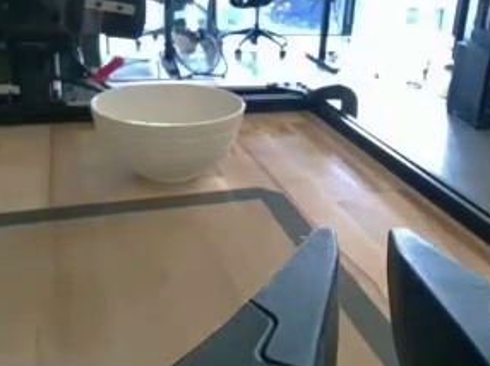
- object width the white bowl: 5.1 inches
